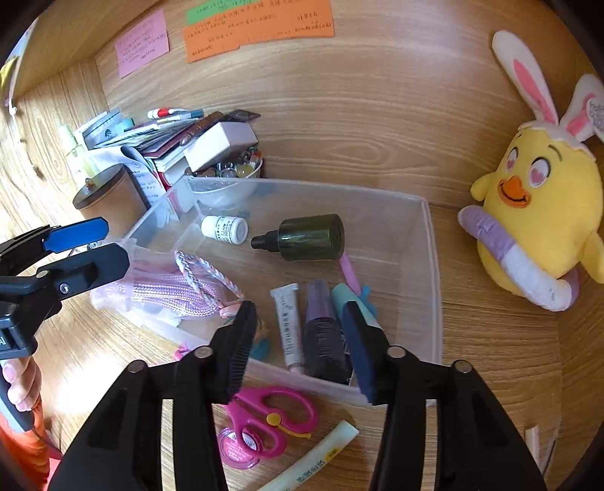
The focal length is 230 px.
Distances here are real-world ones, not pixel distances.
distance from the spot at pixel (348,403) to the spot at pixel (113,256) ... 0.184 m.
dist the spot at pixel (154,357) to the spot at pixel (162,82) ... 0.393 m.
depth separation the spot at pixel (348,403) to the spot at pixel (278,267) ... 0.095 m.
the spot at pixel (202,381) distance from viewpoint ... 0.064 m.
